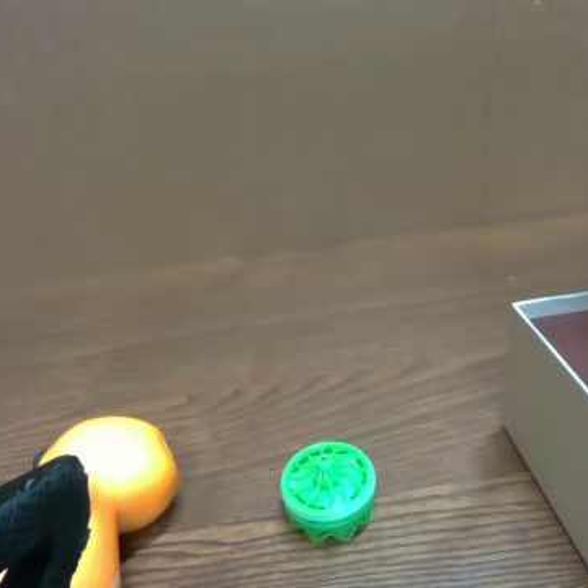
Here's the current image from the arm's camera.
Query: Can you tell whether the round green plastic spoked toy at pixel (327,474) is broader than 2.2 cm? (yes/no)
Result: yes
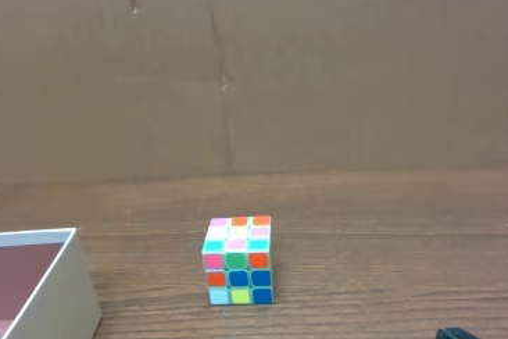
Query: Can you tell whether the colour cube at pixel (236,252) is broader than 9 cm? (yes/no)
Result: no
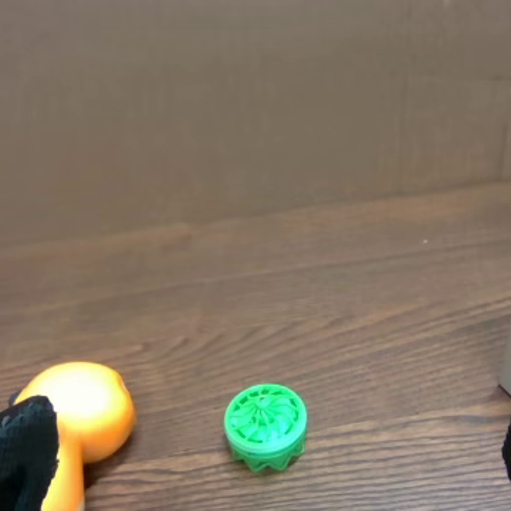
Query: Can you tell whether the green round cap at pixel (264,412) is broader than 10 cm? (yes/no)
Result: no
